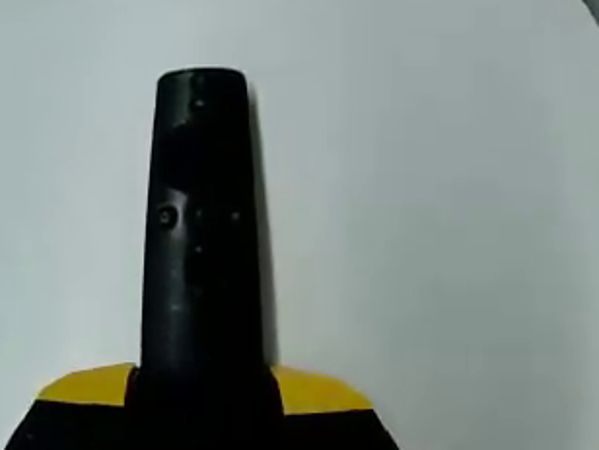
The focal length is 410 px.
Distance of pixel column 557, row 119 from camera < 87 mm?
no
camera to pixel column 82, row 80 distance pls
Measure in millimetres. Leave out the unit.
168
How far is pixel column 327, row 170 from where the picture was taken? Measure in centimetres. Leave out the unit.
16.2
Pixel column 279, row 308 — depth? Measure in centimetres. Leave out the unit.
14.3
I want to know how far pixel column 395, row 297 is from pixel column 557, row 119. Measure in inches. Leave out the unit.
5.2
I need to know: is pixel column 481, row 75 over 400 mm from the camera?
no
